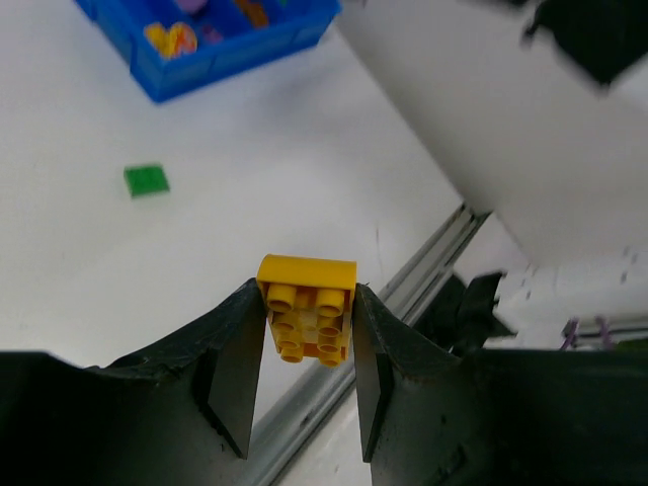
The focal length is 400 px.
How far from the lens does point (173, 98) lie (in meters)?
0.54

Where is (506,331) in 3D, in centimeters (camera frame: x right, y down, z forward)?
(23.4, 10.9, 50.6)

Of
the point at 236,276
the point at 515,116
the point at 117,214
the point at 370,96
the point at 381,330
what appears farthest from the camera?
the point at 370,96

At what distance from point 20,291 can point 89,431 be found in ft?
1.45

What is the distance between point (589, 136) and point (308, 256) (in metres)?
0.47

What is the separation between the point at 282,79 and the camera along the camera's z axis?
25.26 inches

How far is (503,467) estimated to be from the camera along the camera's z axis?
3.1 cm

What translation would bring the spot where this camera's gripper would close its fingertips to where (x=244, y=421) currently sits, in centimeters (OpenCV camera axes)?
(-1.6, 3.1, -4.1)

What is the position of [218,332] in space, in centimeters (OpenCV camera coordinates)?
(-2.5, 2.0, 9.3)

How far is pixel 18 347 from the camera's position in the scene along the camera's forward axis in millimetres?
375

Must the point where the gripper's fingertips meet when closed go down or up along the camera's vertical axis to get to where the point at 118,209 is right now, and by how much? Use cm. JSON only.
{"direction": "up", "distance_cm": 6.0}

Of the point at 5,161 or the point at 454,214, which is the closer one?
the point at 5,161

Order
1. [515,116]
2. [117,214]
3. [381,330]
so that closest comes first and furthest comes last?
[381,330], [117,214], [515,116]

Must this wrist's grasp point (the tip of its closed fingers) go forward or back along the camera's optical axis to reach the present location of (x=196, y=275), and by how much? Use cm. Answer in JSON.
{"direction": "forward", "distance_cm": 32.9}

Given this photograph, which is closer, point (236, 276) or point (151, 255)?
point (151, 255)

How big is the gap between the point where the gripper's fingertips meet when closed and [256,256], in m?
0.38

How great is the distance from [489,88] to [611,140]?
0.657 ft

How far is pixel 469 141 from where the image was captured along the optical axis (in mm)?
742

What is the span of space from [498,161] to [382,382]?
2.459 feet

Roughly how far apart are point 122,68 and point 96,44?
4.2cm

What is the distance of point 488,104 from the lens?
68.1cm

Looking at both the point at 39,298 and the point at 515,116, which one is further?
the point at 515,116

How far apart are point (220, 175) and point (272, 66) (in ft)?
0.76

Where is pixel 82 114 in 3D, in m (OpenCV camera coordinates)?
(-0.289, -0.158, 0.471)

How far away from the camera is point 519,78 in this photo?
62.6 cm

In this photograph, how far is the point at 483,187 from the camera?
30.58 inches

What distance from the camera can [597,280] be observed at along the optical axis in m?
0.41
